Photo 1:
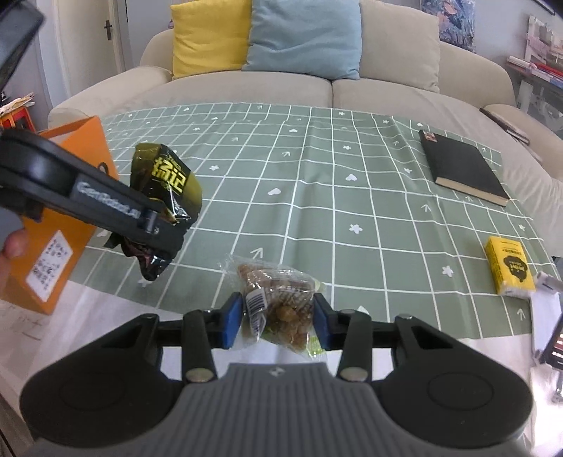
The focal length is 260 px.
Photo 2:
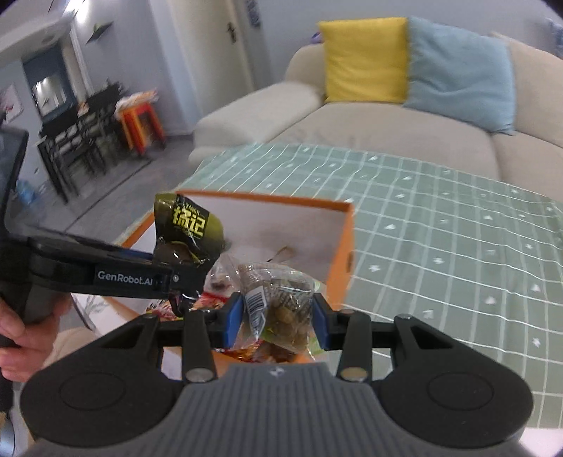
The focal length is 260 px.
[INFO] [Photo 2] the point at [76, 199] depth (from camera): 205.3 centimetres
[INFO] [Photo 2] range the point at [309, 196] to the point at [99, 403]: 51.6 centimetres
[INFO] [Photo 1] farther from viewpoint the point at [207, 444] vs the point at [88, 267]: the point at [88, 267]
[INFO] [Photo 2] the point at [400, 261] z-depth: 36.5 centimetres
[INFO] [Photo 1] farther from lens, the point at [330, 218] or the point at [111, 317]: the point at [330, 218]
